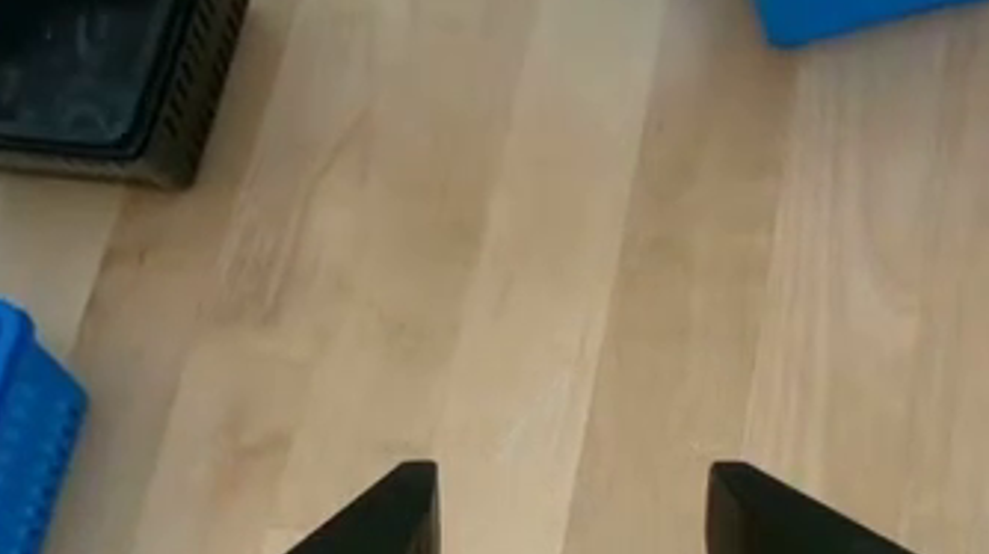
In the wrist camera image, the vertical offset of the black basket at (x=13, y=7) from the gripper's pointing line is 5.2 cm up.
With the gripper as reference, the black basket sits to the left.
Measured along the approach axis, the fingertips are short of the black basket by 31.6 cm.
